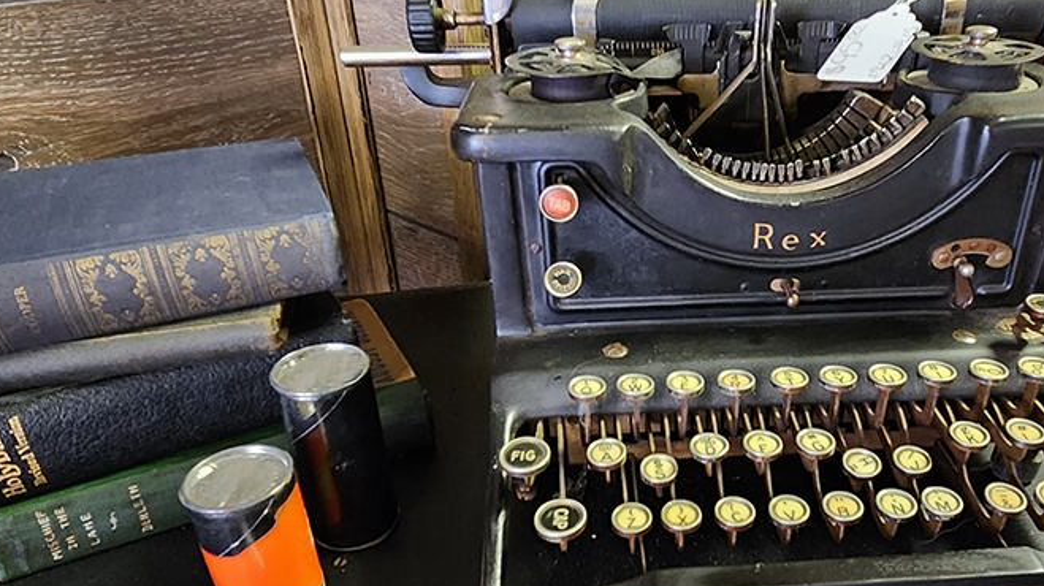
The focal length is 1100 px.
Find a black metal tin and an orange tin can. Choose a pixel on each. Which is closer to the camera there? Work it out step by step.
Black metal tin: pixel (336, 445), depth ~ 42.8 cm
Orange tin can: pixel (255, 534), depth ~ 38.7 cm
Depths: 38.7 < 42.8
Closer to the camera: orange tin can
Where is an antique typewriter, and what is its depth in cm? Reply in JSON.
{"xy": [797, 304], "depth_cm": 48.2}
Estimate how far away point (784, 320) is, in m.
0.487
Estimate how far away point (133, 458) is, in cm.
45.7
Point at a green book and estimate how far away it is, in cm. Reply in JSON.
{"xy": [95, 512], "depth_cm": 45.2}
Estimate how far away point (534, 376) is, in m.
0.454
